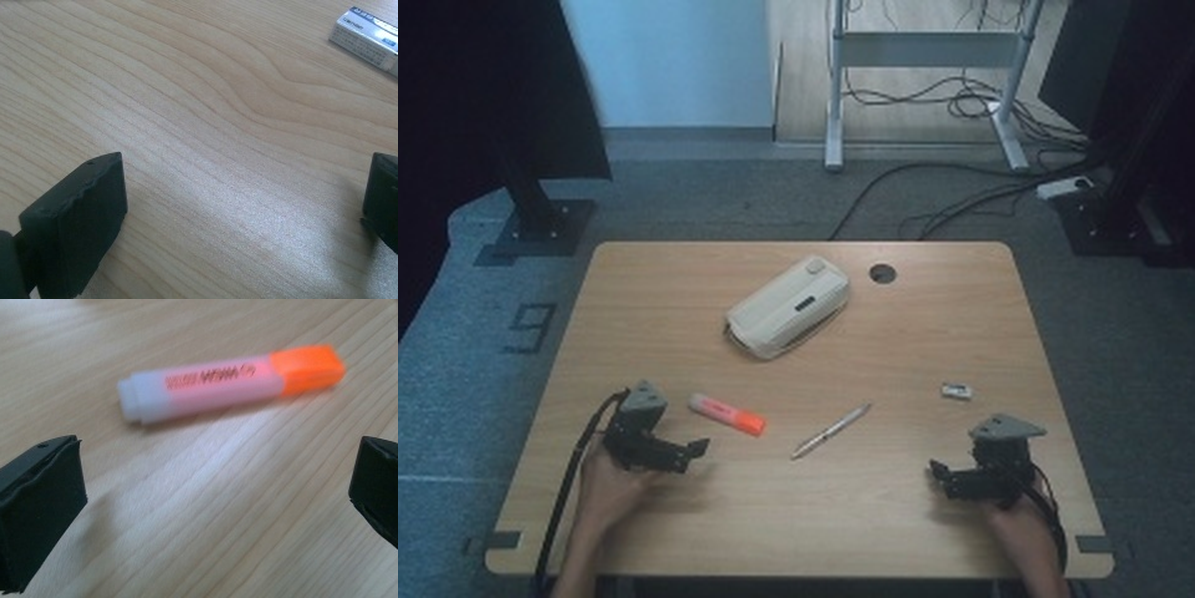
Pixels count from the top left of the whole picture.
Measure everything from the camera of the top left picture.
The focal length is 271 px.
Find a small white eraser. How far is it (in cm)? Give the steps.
Pixel: (382, 43)
Endpoints: (371, 63), (390, 24)
Apparent size = √((390 − 371)² + (63 − 24)²) = 43 px
Physical size ≈ 2.0 cm
Depth = focal length × physical size ÷ apparent size = 271 × 2.0 ÷ 43 = 12.6 cm
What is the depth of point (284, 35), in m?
0.142
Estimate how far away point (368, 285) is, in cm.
8.8
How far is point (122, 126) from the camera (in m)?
0.116
